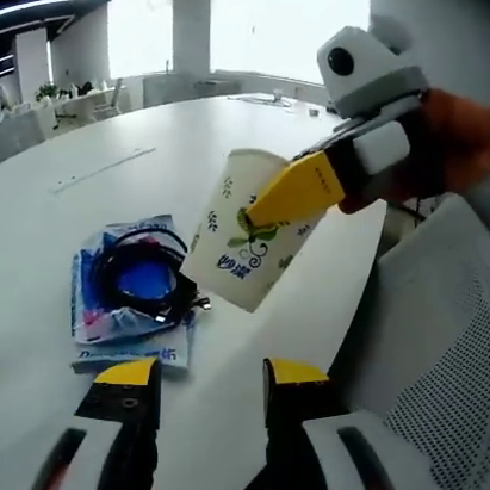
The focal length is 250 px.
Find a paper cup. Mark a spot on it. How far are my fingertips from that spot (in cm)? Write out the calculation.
Where the fingertips would meet: pixel (208, 347), depth ≈ 12.4 cm
Paper cup: pixel (235, 259), depth ≈ 12.9 cm
Ahead = object depth − fingertip depth = 12.9 − 12.4 = 0.5 cm
Right of the fingertips ≈ 1.4 cm
Down from the fingertips ≈ -4.6 cm
Straight-line distance = √(ahead² + right² + down²) = √(0.5² + 1.4² + (-4.6)²) = 4.8 cm
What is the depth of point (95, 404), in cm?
6.5
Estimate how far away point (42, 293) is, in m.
0.263
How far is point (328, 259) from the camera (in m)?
0.318
